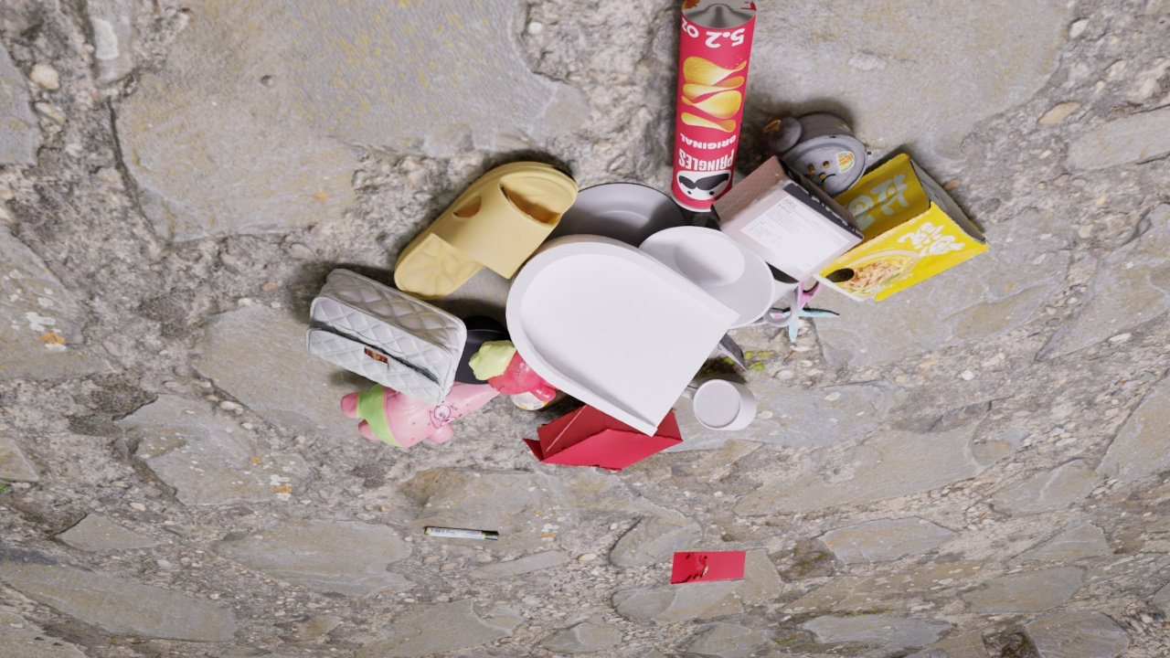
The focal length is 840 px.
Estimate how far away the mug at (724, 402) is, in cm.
126.7
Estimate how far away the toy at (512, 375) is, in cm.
110.1
